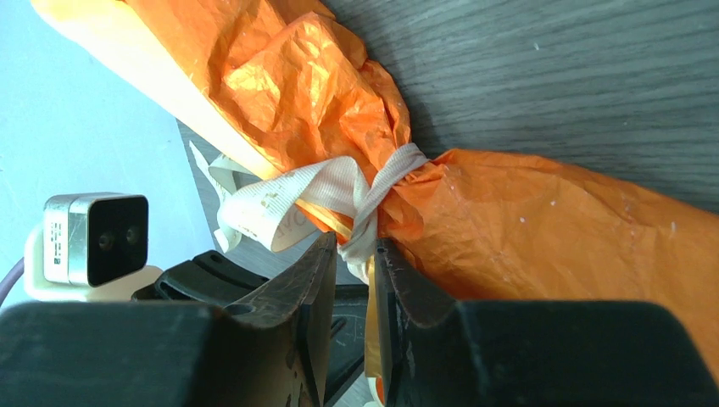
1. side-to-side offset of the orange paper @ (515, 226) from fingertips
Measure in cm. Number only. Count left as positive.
-4.9
